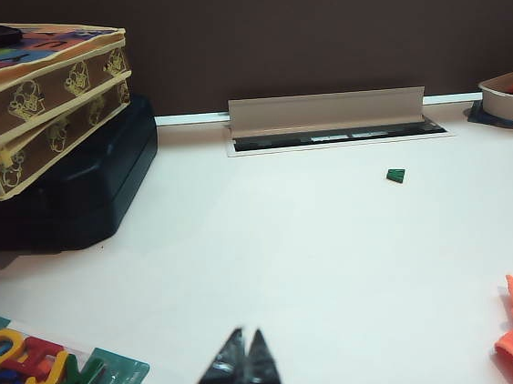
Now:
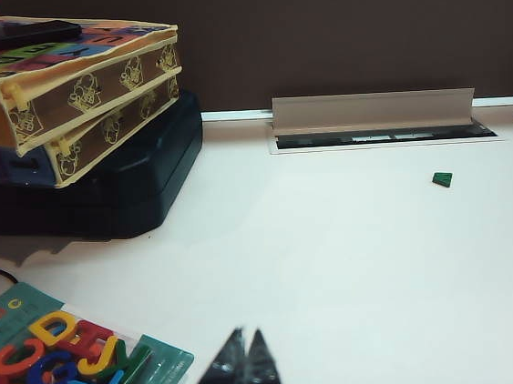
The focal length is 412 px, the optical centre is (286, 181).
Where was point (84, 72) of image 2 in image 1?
[24, 78]
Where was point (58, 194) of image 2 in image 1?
[1, 206]
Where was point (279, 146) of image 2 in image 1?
[237, 149]
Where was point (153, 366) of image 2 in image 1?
[107, 379]
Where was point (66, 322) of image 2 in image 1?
[13, 340]
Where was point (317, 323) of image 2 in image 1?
[276, 323]
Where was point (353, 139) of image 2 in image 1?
[312, 139]
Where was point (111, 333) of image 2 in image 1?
[61, 348]
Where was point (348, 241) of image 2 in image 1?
[306, 240]
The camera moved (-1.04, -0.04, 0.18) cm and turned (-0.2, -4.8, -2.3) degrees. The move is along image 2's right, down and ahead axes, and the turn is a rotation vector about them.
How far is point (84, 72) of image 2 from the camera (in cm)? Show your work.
Same point in image 1: (24, 78)
Lens distortion: small
With the camera's turn undone = (24, 78) rotated by (0.2, 4.8, 2.3) degrees = (74, 72)
Shift in x = 74 - 84 = -10 px
Pixels from centre = 74 - 286 = -212 px
Depth = (focal length * move right - pixels from centre * move ahead) / shift = (412 * (-1.04) - (-212) * 0.18) / (-10) = (-428.48 - (-38.16)) / (-10) = -390.32 / (-10) = 39.0 cm
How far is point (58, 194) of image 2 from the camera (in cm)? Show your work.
Same point in image 1: (1, 206)
Lens distortion: small
With the camera's turn undone = (1, 206) rotated by (0.2, 4.8, 2.3) degrees = (49, 193)
Shift in x = 49 - 58 = -9 px, too small to triangulate
Depth by eye ~ 42.6 cm
